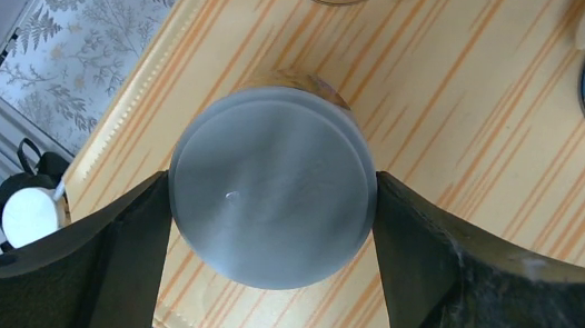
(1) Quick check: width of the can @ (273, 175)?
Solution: Approx. 6.4 cm.
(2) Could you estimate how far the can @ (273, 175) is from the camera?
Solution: Approx. 13.3 cm.
